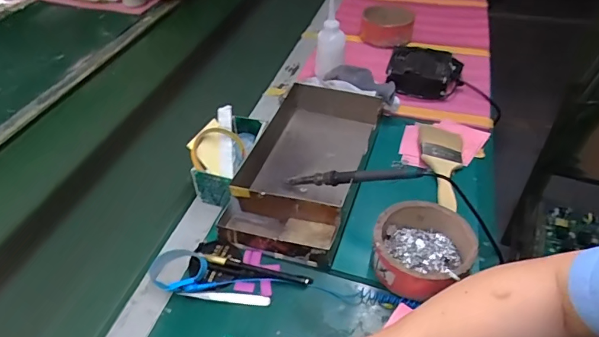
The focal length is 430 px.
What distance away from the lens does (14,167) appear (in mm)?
755

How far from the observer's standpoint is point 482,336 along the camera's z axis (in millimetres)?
312

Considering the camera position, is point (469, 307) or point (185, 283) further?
point (185, 283)

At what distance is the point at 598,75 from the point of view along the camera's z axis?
2.935 feet

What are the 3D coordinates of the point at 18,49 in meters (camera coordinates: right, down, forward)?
(-0.751, -0.318, 1.154)

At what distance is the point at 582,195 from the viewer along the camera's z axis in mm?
1177

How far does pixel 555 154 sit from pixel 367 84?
24.27 inches

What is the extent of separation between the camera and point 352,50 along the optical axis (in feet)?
3.32

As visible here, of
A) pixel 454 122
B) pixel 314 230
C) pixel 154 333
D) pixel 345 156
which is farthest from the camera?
pixel 454 122

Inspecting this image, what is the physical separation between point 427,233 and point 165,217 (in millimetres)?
436

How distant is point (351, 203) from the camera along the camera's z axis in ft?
1.96

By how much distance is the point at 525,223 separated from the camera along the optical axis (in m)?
1.35

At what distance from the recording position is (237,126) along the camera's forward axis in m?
0.71

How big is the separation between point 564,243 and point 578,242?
0.04 m

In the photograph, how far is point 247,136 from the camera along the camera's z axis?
0.71 metres

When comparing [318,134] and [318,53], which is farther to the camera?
[318,53]

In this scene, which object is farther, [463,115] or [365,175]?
[463,115]

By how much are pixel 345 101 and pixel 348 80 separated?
0.172ft

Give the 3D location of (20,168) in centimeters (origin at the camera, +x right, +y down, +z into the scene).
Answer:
(-49.3, -0.1, 76.4)

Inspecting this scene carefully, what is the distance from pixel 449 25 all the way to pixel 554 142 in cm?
39.2

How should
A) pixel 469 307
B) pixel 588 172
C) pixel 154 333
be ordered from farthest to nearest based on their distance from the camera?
pixel 588 172
pixel 154 333
pixel 469 307

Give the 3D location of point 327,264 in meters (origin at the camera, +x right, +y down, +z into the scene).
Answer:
(0.036, 0.124, 0.559)

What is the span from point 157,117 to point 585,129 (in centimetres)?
93.1
